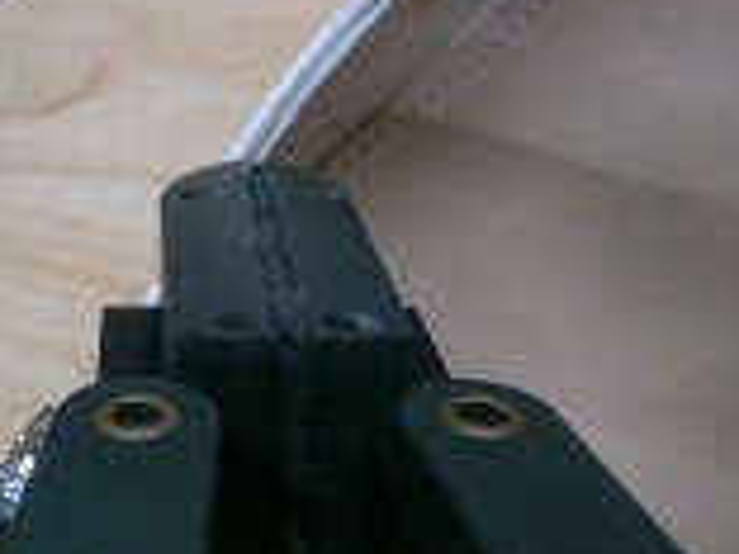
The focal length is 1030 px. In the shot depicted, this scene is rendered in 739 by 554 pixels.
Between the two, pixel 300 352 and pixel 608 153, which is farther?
pixel 608 153

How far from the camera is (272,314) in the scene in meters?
0.083

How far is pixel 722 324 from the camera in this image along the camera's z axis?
111 mm

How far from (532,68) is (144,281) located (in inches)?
2.43

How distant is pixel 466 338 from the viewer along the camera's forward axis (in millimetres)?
123

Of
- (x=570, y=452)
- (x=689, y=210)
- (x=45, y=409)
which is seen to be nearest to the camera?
(x=570, y=452)

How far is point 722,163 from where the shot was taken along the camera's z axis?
4.64 inches

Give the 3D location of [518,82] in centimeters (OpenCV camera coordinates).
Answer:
(1.8, -2.5, 13.5)

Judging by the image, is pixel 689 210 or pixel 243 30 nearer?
pixel 689 210

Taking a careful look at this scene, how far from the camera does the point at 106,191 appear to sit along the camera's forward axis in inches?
6.12

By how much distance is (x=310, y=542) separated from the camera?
3.26 inches

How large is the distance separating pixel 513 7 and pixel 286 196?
0.052m

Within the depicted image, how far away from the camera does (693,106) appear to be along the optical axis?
123 millimetres

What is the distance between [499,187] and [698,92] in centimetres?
2.4

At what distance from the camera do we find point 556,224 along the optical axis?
125mm

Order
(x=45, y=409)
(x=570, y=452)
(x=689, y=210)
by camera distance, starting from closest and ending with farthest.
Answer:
1. (x=570, y=452)
2. (x=689, y=210)
3. (x=45, y=409)

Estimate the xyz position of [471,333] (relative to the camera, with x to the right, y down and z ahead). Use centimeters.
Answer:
(1.1, 0.6, 12.4)

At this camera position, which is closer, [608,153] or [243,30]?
[608,153]

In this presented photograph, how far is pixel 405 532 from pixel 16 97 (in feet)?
0.387

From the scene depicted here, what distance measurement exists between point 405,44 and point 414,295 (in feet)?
0.122

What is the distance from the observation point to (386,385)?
82 mm

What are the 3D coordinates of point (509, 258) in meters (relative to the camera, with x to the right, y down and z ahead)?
(0.016, -0.002, 0.126)
